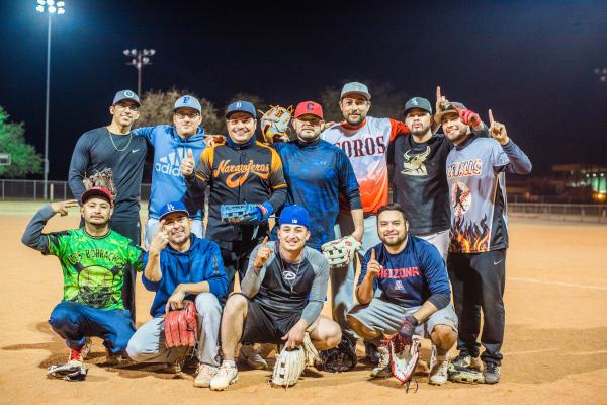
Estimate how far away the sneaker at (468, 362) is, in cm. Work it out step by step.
Edges: (450, 364), (482, 364)
Physical size across the view ≈ 29.6 cm
Size in the image = 482 - 450 = 32 px
Focal length ≈ 620 px
Distance from the camera = focal length * physical size / size in the image = 620 * 29.6 / 32 = 573.5 cm
